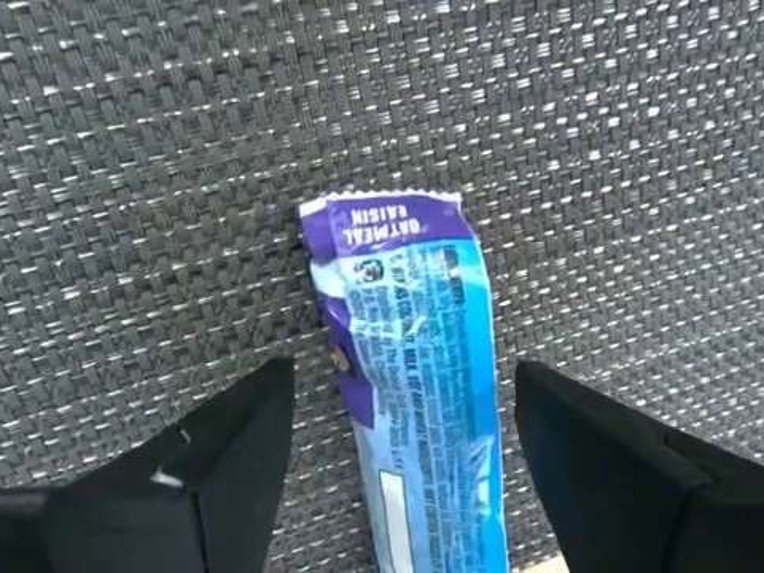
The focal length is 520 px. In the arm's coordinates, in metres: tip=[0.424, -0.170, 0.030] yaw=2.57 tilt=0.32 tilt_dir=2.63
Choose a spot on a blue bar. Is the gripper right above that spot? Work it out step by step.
Blue bar: pixel (420, 366)
Spot straight below the gripper: (405, 381)
Gap right in the image ≈ -0.003 m
Gap up in the image ≈ 0.011 m
Image right, in the arm's axes = (cos(yaw), sin(yaw)) = (cos(2.57), sin(2.57)) = (-0.841, 0.541)
Image up, in the arm's axes = (-sin(yaw), cos(yaw)) = (-0.541, -0.841)
Move = gap right × image right + gap up × image up = -0.003 × (-0.841, 0.541) + 0.011 × (-0.541, -0.841) = (-0.003, -0.011) m
New position = tip + move = (0.424, -0.170) + (-0.003, -0.011) = (0.421, -0.181) m
Distance to move = √((-0.003)² + (-0.011)²) = 0.011 m
Lined up (within 0.02 m)? 0.011 < 0.02, so yes
